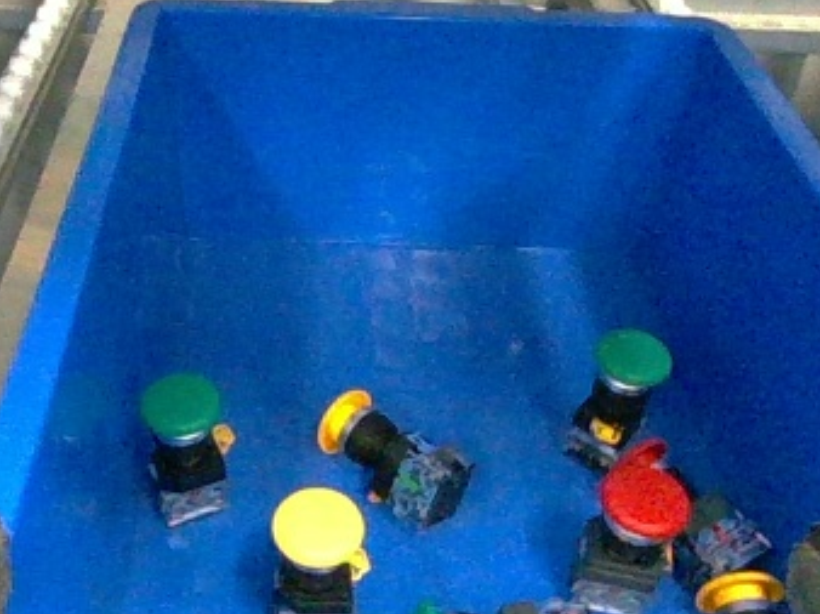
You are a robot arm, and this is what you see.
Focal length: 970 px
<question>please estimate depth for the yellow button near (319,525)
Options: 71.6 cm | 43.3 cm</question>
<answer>43.3 cm</answer>
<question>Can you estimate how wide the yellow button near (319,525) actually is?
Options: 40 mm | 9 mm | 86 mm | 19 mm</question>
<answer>40 mm</answer>
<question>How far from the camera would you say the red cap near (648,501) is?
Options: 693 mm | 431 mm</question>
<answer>431 mm</answer>
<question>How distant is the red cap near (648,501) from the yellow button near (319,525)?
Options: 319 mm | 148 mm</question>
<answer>148 mm</answer>
